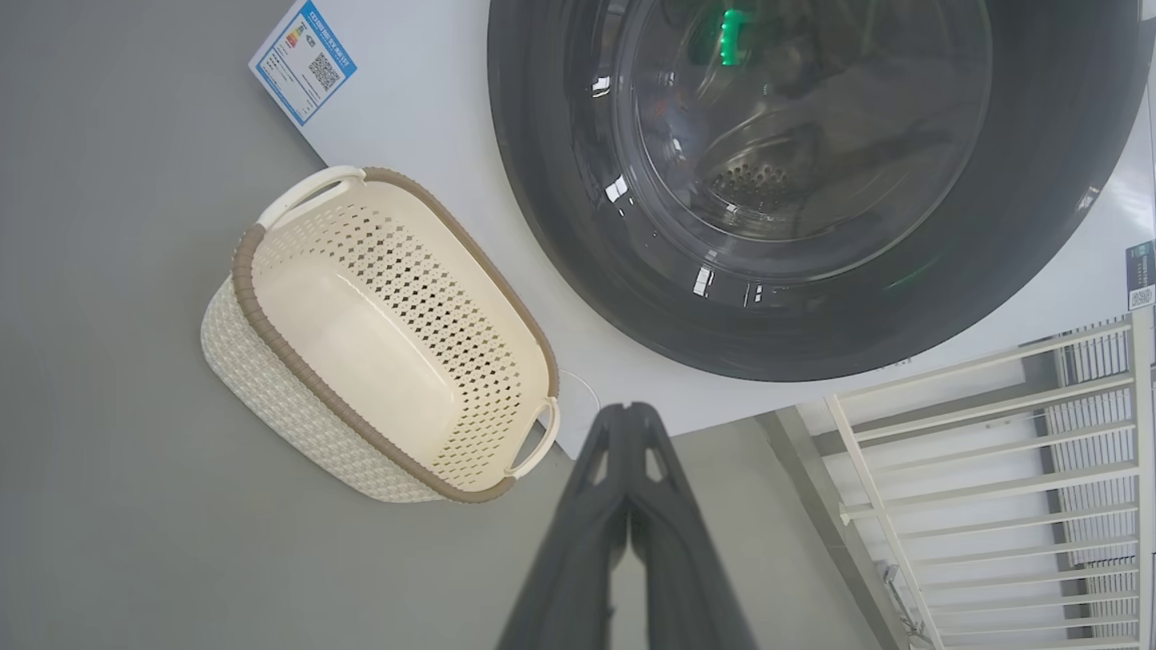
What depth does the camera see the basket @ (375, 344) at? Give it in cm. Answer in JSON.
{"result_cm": 49.9}
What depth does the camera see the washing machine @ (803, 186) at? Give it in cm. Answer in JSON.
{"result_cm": 43.1}
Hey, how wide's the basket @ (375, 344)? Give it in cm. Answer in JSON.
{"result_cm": 27.3}
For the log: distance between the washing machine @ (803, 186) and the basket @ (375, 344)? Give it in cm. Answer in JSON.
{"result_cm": 44.5}
